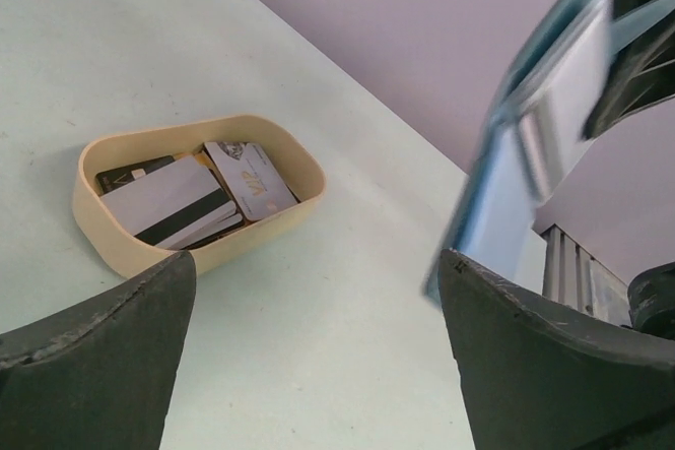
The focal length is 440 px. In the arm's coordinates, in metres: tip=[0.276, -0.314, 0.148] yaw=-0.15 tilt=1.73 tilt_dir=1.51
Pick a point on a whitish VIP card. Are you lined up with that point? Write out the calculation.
Whitish VIP card: at (263, 196)
Where the gripper would land if lowered straight down: (187, 421)
Gap right in the picture ≈ 0.014 m
Gap up in the picture ≈ 0.171 m
Picture right, in the arm's axes = (cos(yaw), sin(yaw)) = (cos(-0.15), sin(-0.15)) = (0.989, -0.149)
Picture up, in the arm's axes = (-sin(yaw), cos(yaw)) = (0.149, 0.989)
Move = gap right × picture right + gap up × picture up = 0.014 × (0.989, -0.149) + 0.171 × (0.149, 0.989) = (0.039, 0.167) m
New position = tip + move = (0.276, -0.314) + (0.039, 0.167) = (0.315, -0.147) m
Distance to move = √(0.039² + 0.167²) = 0.171 m
Lined up (within 0.02 m)? 0.171 ≥ 0.02, so no
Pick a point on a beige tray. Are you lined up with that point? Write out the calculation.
Beige tray: at (114, 150)
Where the gripper would land if lowered straight down: (187, 421)
Gap right in the picture ≈ -0.096 m
Gap up in the picture ≈ 0.142 m
Picture right, in the arm's axes = (cos(yaw), sin(yaw)) = (cos(-0.15), sin(-0.15)) = (0.989, -0.149)
Picture up, in the arm's axes = (-sin(yaw), cos(yaw)) = (0.149, 0.989)
Move = gap right × picture right + gap up × picture up = -0.096 × (0.989, -0.149) + 0.142 × (0.149, 0.989) = (-0.074, 0.155) m
New position = tip + move = (0.276, -0.314) + (-0.074, 0.155) = (0.202, -0.159) m
Distance to move = √((-0.074)² + 0.155²) = 0.172 m
Lined up (within 0.02 m)? 0.172 ≥ 0.02, so no
